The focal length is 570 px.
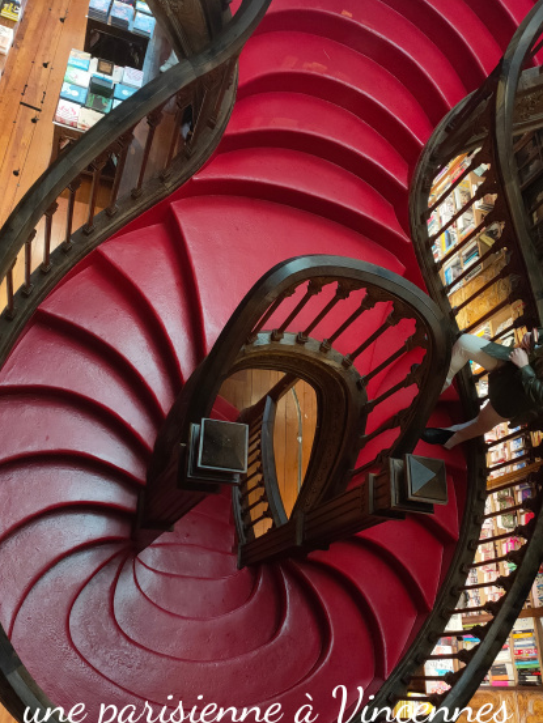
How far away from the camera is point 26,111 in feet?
14.5

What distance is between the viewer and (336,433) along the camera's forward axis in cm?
329

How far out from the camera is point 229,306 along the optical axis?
323cm

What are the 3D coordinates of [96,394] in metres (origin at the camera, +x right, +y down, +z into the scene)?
(-0.90, 0.17, 2.92)

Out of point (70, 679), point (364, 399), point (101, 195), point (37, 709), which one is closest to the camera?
point (37, 709)

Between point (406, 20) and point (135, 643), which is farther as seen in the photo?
point (406, 20)

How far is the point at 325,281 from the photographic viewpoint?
2.20m

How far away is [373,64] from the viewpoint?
11.9ft

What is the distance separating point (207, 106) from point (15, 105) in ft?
7.95

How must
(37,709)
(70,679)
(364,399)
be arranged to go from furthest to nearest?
(364,399) → (70,679) → (37,709)

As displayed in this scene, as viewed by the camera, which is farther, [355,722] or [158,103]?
[355,722]

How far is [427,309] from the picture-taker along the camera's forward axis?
2.23 metres

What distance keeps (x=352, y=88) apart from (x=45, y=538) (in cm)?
308

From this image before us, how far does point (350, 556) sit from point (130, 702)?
1408mm

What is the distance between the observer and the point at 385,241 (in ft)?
12.4

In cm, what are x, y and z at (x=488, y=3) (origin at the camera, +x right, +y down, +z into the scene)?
(142, -234, 367)

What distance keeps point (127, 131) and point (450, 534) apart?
9.00ft

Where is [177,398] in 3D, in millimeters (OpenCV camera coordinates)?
(-478, 185, 2880)

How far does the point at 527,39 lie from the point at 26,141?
3.49 m

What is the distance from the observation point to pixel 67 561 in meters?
2.88

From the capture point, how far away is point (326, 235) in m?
3.66

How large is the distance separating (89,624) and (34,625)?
0.34m

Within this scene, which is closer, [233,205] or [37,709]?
[37,709]
